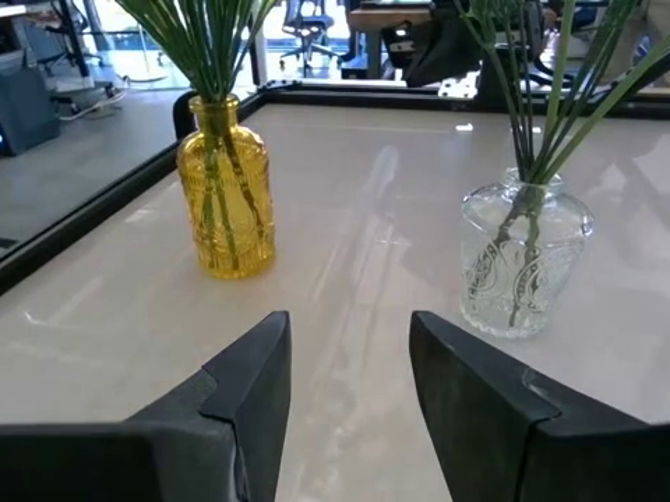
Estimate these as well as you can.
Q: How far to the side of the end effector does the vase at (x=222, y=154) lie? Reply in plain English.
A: Roughly 0.070 m to the left.
